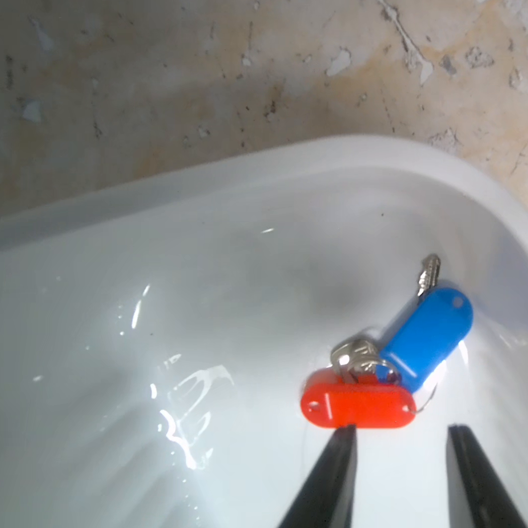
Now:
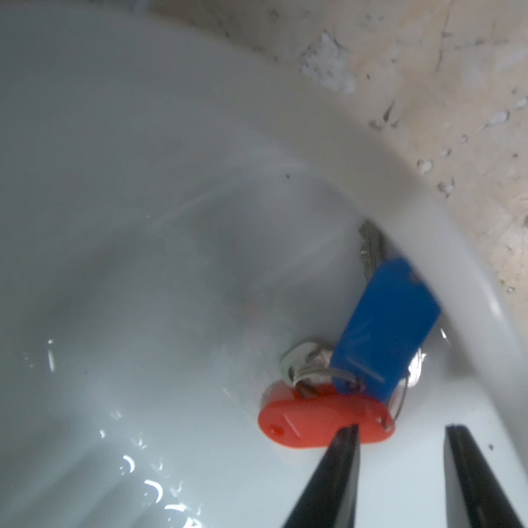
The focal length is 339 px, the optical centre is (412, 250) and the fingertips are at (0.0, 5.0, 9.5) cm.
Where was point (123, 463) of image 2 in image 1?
[162, 422]
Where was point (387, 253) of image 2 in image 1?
[439, 281]
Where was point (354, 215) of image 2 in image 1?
[425, 250]
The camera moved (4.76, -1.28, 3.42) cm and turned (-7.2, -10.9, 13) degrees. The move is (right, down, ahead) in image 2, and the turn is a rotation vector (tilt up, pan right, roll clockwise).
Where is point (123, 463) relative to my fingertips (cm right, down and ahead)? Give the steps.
In image 1: (162, 422)
Lens distortion: small
With the camera's turn undone = (162, 422) rotated by (7.2, 10.9, -13) degrees = (293, 395)
Parallax in x = 293 - 123 = 170 px
Pixels from centre = 293 - 412 = -119 px
Depth = (focal length * move right - pixels from centre * move ahead) / parallax = (339 * 4.76 - (-119) * 3.42) / 170 = (1613.64 - (-406.98)) / 170 = 2020.62 / 170 = 11.9 cm
Right of the camera ~ -10.2 cm
Down from the camera ~ 7.1 cm
From the fingertips = (right, down, depth) - fingertips = (-10.2, 7.1, 11.9) - (0.0, 5.0, 9.5) = (-10.2, 2.1, 2.4) cm
If I closed now, would that point be between the fingertips? no
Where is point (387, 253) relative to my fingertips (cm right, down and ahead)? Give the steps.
In image 1: (439, 281)
Lens distortion: small
With the camera's turn undone = (439, 281) rotated by (7.2, 10.9, -13) degrees = (507, 224)
Parallax in x = 507 - 387 = 120 px
Pixels from centre = 507 - 412 = 95 px
Depth = (focal length * move right - pixels from centre * move ahead) / parallax = (339 * 4.76 - 95 * 3.42) / 120 = (1613.64 - 324.9) / 120 = 1288.74 / 120 = 10.7 cm
Right of the camera = (x - centre x) * depth / focal length = (387 - 412) * 10.7 / 339 = -0.8 cm
Down from the camera = (y - centre y) * depth / focal length = (253 - 250) * 10.7 / 339 = 0.1 cm
From the fingertips = (right, down, depth) - fingertips = (-0.8, 0.1, 10.7) - (0.0, 5.0, 9.5) = (-0.8, -4.9, 1.2) cm
If I closed now, would that point be between the fingertips? no
